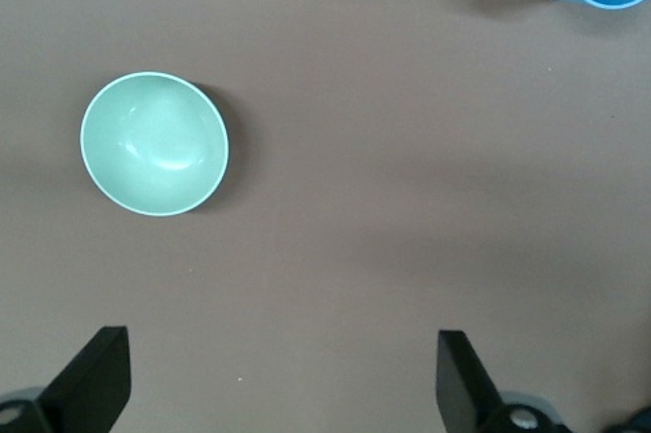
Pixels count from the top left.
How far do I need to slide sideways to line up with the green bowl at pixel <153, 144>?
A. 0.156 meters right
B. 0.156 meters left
B. 0.156 meters left
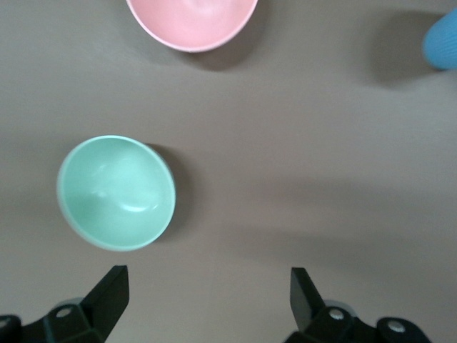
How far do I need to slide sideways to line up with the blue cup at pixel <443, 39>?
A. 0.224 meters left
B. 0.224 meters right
B. 0.224 meters right
